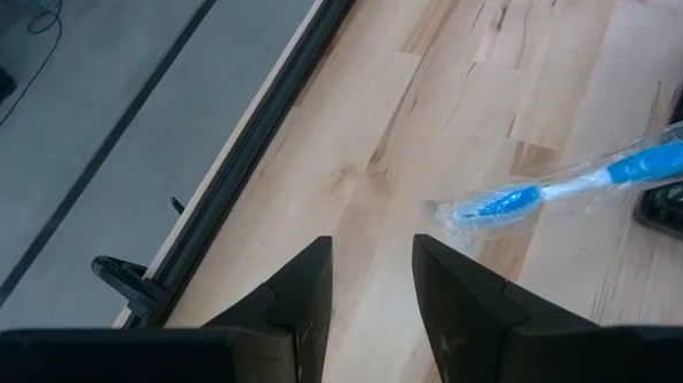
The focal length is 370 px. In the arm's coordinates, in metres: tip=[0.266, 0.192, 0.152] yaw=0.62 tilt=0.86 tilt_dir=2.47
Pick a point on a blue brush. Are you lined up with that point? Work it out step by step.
Blue brush: pixel (498, 207)
Where the gripper would land if it went straight down: (432, 314)
Error right in the image ≈ 0.037 m
Error up in the image ≈ 0.016 m
Image right, in the arm's axes = (cos(yaw), sin(yaw)) = (cos(0.62), sin(0.62)) = (0.814, 0.581)
Image up, in the arm's axes = (-sin(yaw), cos(yaw)) = (-0.581, 0.814)
Move = error right * image right + error up * image up = 0.037 * (0.814, 0.581) + 0.016 * (-0.581, 0.814) = (0.021, 0.035) m
Goal = tip + move = (0.266, 0.192) + (0.021, 0.035) = (0.287, 0.227) m
Distance to move = sqrt(0.021^2 + 0.035^2) = 0.041 m
Lined up (within 0.02 m)? 0.041 >= 0.02, so no
